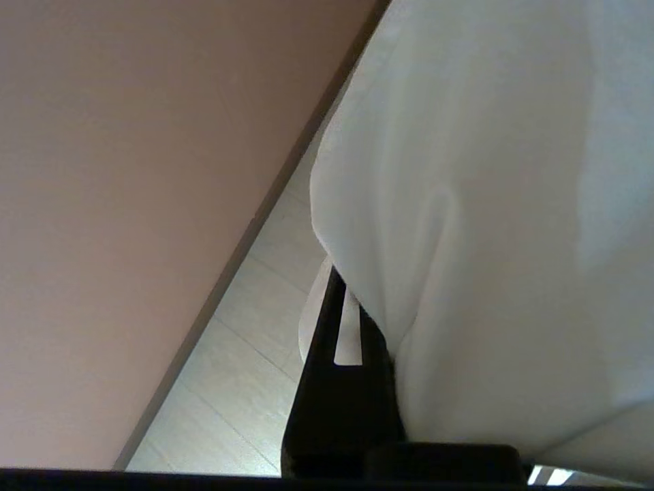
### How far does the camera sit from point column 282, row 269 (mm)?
1221 millimeters

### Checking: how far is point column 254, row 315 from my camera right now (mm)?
1250 millimeters

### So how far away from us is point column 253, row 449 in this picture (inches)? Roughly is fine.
47 inches

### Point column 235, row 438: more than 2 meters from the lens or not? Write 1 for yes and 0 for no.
0

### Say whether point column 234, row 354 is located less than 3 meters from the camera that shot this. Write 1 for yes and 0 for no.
1

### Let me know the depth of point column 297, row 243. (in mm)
1208 millimeters

